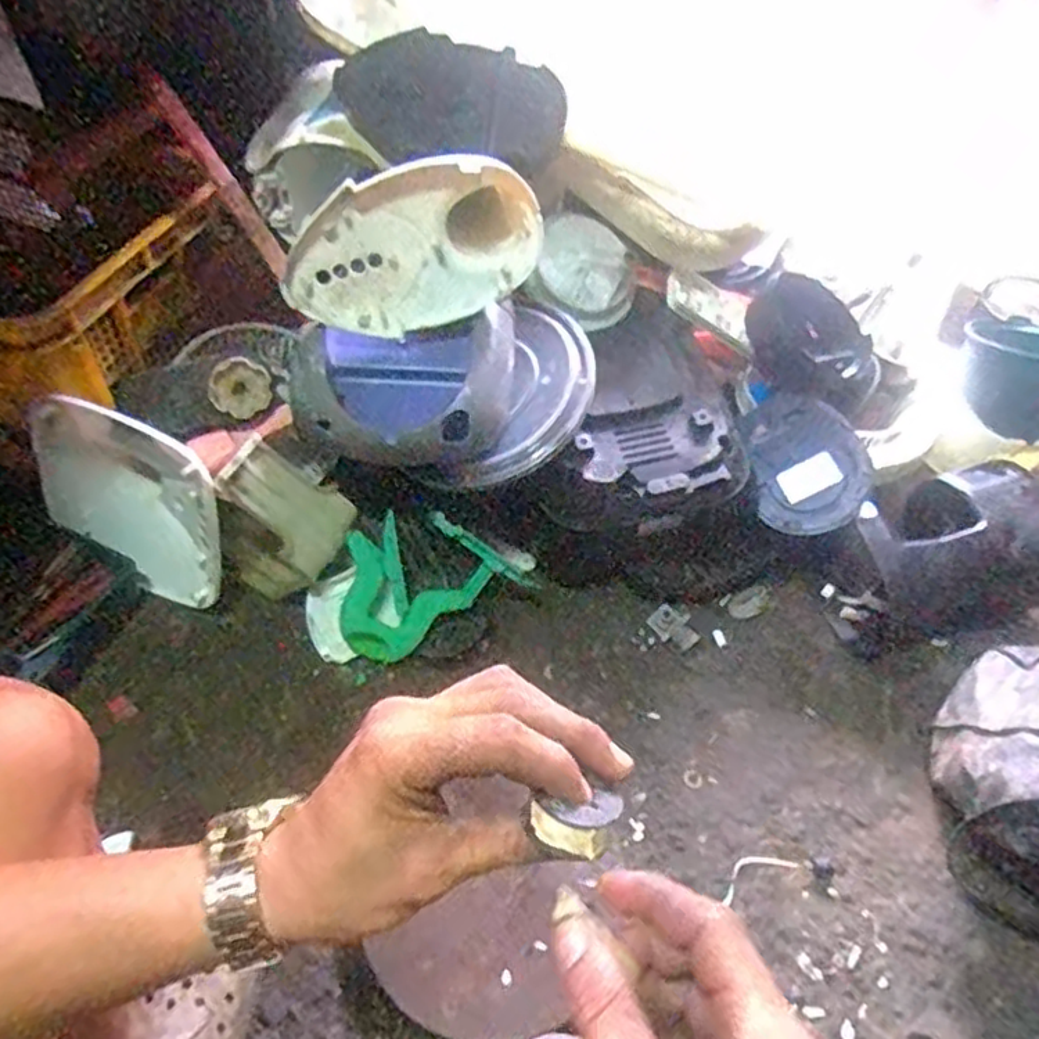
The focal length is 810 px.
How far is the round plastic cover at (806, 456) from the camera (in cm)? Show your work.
Edges: (803, 396), (803, 538)
Real size ≈ 17.1 cm
Size in pixels = 538 − 396 = 142 px
Distance from the camera = focal length × real size ÷ size in pixels = 810 × 17.1 ÷ 142 = 97.5 cm
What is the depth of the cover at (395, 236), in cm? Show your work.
Edges: (279, 285), (541, 211)
Real size ≈ 27.3 cm
Size in pixels = √((541 − 279)² + (285 − 211)²) = 272 px
Distance from the camera = focal length × real size ÷ size in pixels = 810 × 27.3 ÷ 272 = 81.3 cm
